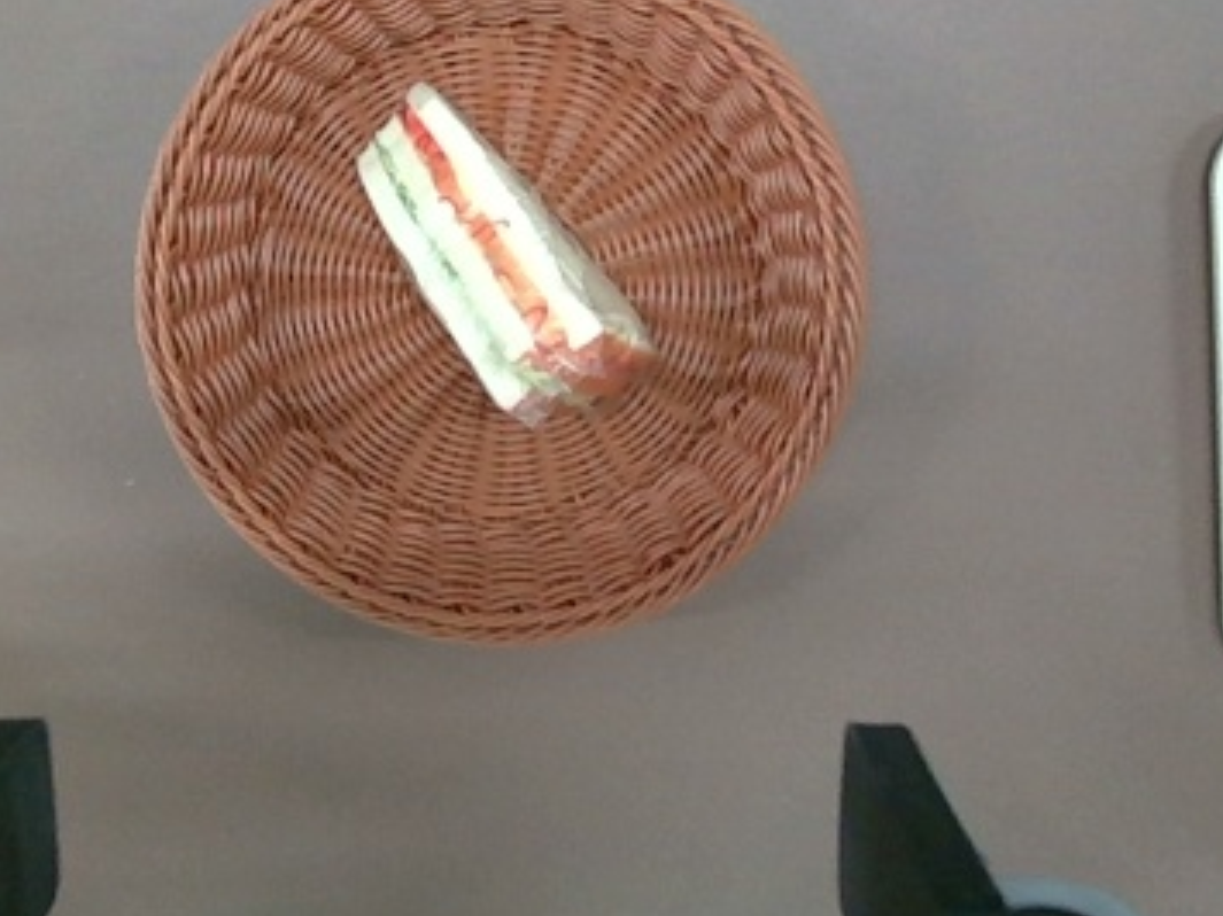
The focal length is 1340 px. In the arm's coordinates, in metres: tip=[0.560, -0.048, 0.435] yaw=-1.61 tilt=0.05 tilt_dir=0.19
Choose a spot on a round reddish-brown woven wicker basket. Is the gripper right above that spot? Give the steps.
Round reddish-brown woven wicker basket: pixel (260, 401)
Going straight down, the gripper lands at: (527, 363)
Gap right in the image ≈ -0.119 m
Gap up in the image ≈ -0.033 m
Image right, in the arm's axes = (cos(yaw), sin(yaw)) = (cos(-1.61), sin(-1.61)) = (-0.039, -0.999)
Image up, in the arm's axes = (-sin(yaw), cos(yaw)) = (0.999, -0.039)
Move = gap right · image right + gap up · image up = -0.119 · (-0.039, -0.999) + (-0.033) · (0.999, -0.039) = (-0.028, 0.120) m
Goal = tip + move = (0.560, -0.048) + (-0.028, 0.120) = (0.532, 0.072) m
Distance to move = √((-0.028)² + 0.120²) = 0.123 m
Lined up (within 0.02 m)? 0.123 ≥ 0.02, so no
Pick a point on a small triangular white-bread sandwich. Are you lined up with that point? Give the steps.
Small triangular white-bread sandwich: pixel (497, 256)
Going straight down, the gripper lands at: (527, 363)
Gap right in the image ≈ -0.010 m
Gap up in the image ≈ 0.036 m
Image right, in the arm's axes = (cos(yaw), sin(yaw)) = (cos(-1.61), sin(-1.61)) = (-0.039, -0.999)
Image up, in the arm's axes = (-sin(yaw), cos(yaw)) = (0.999, -0.039)
Move = gap right · image right + gap up · image up = -0.010 · (-0.039, -0.999) + 0.036 · (0.999, -0.039) = (0.036, 0.009) m
Goal = tip + move = (0.560, -0.048) + (0.036, 0.009) = (0.596, -0.039) m
Distance to move = √(0.036² + 0.009²) = 0.037 m
Lined up (within 0.02 m)? 0.037 ≥ 0.02, so no
